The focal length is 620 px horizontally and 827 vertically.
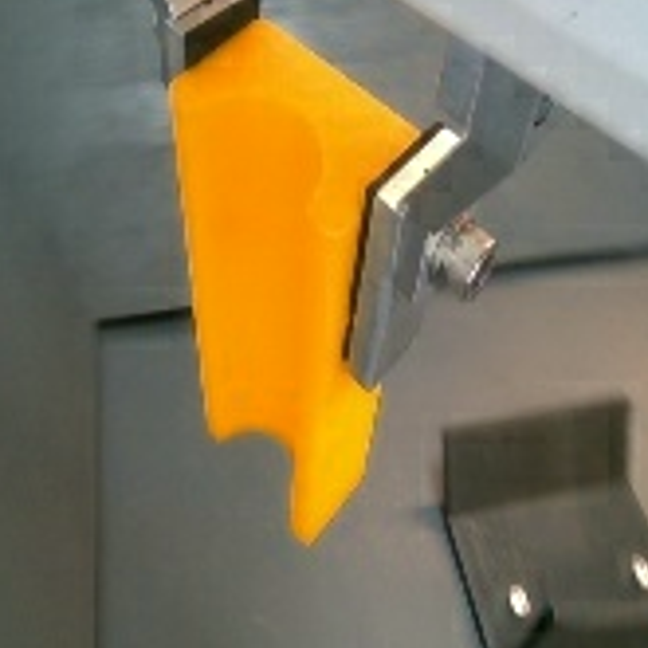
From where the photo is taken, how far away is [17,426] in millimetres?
316

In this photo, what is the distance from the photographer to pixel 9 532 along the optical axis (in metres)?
0.28

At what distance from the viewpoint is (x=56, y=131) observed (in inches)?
15.83

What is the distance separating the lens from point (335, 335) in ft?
0.42

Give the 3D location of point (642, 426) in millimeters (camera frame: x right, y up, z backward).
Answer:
(210, -52, -431)

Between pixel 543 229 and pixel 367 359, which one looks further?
pixel 543 229

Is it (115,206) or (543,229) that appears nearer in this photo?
(115,206)

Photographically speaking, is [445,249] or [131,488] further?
[131,488]

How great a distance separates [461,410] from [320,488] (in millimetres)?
268

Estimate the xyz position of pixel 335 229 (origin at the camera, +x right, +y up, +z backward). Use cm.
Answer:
(0.2, 1.3, -11.3)

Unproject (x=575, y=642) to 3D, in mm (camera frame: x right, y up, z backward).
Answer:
(118, -113, -297)

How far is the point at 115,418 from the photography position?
38.4 cm

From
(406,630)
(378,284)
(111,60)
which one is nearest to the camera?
(378,284)

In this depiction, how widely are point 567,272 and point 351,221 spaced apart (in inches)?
16.88

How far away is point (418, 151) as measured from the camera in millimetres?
112

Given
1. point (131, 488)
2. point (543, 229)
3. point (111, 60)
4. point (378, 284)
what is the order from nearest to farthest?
point (378, 284) → point (131, 488) → point (111, 60) → point (543, 229)

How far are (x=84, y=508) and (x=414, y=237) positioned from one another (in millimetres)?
283

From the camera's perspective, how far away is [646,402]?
17.40 inches

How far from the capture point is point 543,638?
0.926 ft

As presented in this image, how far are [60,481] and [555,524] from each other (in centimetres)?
28.8

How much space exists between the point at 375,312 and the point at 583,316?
0.41m

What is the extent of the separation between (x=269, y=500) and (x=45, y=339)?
157 mm

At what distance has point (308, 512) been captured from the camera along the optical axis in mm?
173
